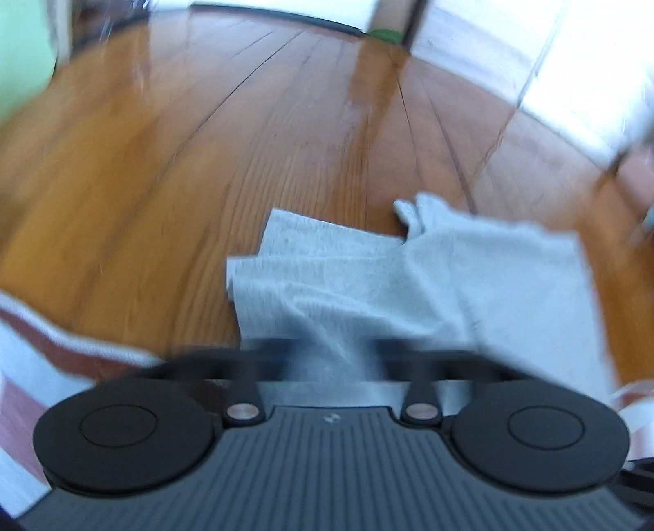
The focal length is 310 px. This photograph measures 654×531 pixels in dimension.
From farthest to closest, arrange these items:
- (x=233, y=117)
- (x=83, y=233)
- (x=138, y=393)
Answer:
(x=233, y=117), (x=83, y=233), (x=138, y=393)

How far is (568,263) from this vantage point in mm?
332

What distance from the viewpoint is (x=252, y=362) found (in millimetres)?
86

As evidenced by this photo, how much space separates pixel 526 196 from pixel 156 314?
503mm

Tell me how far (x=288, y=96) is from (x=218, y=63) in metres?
0.181

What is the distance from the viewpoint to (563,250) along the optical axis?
0.344 meters

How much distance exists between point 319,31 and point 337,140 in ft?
2.113

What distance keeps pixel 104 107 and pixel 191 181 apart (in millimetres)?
242

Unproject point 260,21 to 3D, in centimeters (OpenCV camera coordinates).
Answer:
(-21.6, -73.6, 67.7)

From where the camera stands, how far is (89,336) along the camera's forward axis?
0.506 feet

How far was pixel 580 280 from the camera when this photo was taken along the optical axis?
0.323 metres

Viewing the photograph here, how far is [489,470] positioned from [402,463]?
0.059 feet

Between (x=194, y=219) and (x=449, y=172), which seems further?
(x=449, y=172)

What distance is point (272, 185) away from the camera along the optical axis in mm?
269

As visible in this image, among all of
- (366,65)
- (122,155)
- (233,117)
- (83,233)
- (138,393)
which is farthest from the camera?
(366,65)

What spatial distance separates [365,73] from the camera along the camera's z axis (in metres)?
0.526

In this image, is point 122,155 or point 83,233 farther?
point 122,155

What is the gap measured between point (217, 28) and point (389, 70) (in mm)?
454

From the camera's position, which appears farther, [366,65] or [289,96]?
[366,65]

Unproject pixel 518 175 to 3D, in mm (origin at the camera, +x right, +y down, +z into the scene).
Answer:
(321, -160, 444)

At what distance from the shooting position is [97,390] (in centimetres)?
6.1

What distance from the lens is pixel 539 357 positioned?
230 mm

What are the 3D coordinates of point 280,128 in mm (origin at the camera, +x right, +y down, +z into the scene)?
(-61, -161, 328)
